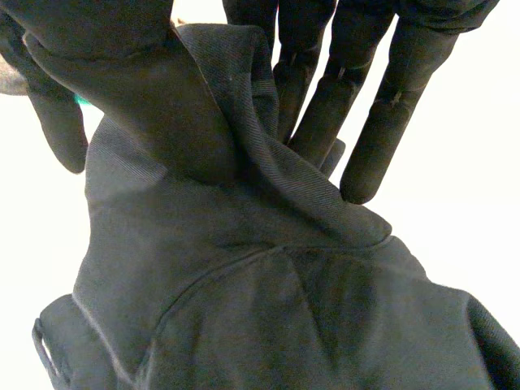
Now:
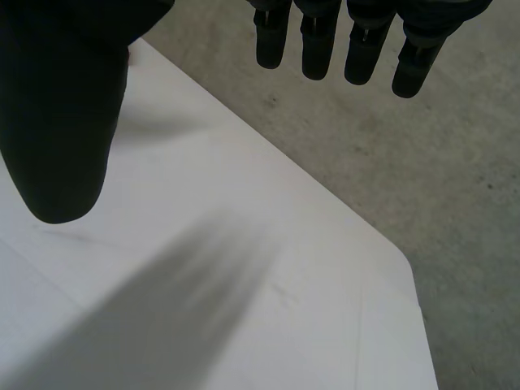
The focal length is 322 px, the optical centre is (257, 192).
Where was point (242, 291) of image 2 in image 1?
out of view
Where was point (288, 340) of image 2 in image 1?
out of view
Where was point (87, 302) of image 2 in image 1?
out of view
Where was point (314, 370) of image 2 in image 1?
out of view
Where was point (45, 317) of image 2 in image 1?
out of view
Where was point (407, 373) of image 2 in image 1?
out of view
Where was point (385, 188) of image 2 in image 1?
out of view
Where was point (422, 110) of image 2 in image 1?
out of view
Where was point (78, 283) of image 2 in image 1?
out of view
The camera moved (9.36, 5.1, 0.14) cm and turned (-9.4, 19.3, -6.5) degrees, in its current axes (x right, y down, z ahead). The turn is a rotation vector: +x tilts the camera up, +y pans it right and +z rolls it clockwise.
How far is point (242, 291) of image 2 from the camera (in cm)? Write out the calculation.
Match in image 1: out of view, so can't triangulate
Depth ≈ 32.6 cm
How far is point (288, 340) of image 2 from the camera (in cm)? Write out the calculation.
Match in image 1: out of view, so can't triangulate
Depth ≈ 31.0 cm
